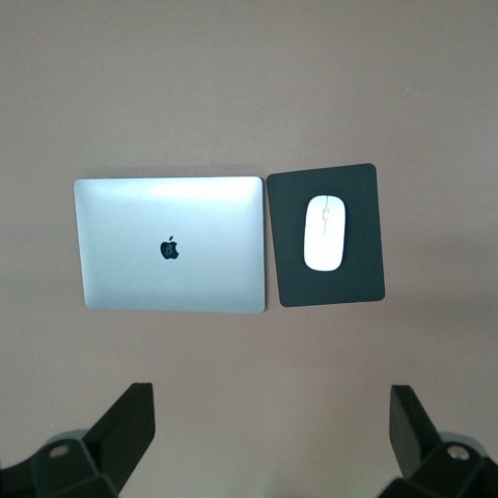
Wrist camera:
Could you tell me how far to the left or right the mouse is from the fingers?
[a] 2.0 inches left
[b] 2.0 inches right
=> b
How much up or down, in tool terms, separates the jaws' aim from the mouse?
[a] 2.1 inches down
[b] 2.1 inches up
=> b
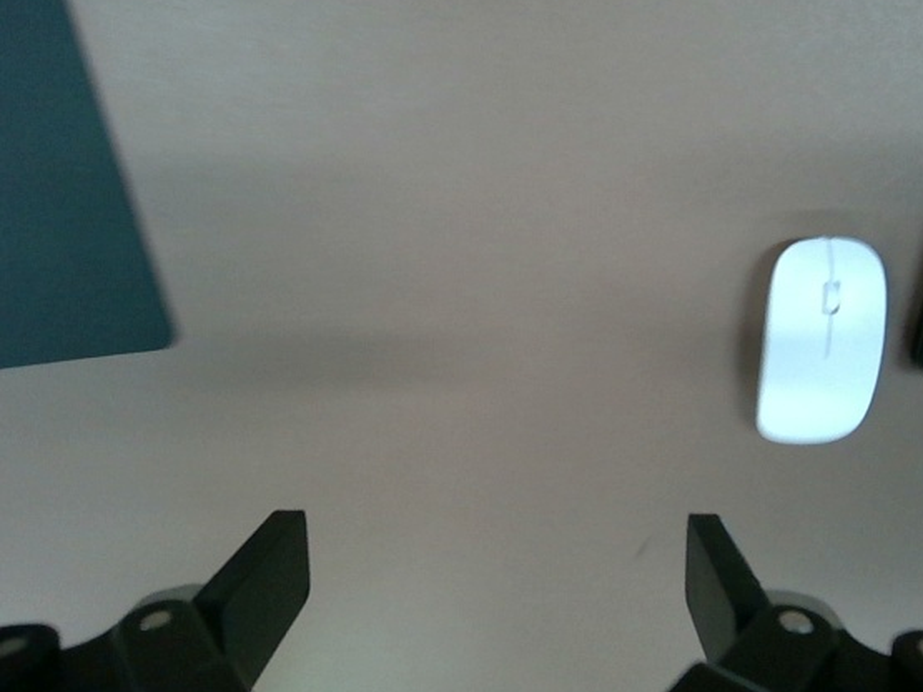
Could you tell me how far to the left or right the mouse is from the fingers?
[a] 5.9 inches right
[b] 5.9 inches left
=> a
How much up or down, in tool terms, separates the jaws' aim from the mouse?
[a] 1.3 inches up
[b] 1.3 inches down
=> a
